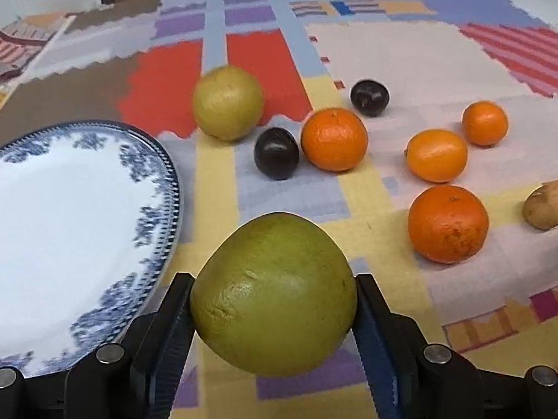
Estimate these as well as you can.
Input: How far does the blue-and-white plate lie from the point of view of this shot? Measure in inches.
Output: approx. 7.6 inches
Input: How wide is the large green pear-like fruit, for grasping purposes? Measure in inches.
Output: approx. 1.7 inches
Input: In terms of depth, which comes first from the camera: the patchwork tablecloth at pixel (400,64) or the large green pear-like fruit?
Output: the large green pear-like fruit
